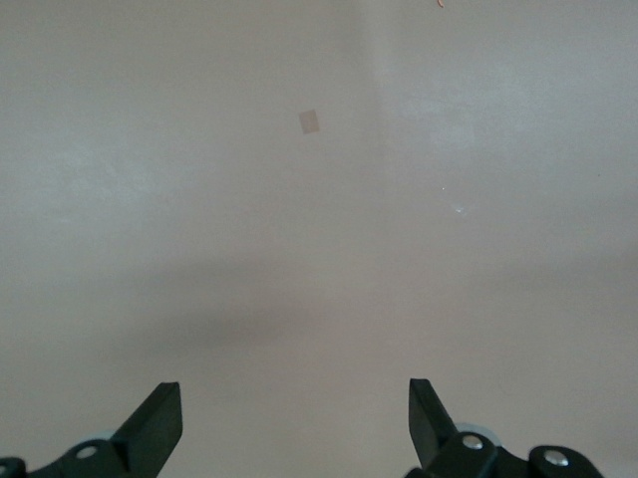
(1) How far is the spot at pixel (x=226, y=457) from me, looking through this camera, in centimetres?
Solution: 62.2
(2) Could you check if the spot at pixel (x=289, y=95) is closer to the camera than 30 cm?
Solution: no
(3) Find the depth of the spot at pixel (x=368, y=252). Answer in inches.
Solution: 22.0
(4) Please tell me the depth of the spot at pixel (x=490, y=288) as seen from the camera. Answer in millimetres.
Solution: 562
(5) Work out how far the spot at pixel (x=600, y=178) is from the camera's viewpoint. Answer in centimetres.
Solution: 53.2
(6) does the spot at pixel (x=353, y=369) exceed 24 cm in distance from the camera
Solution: yes
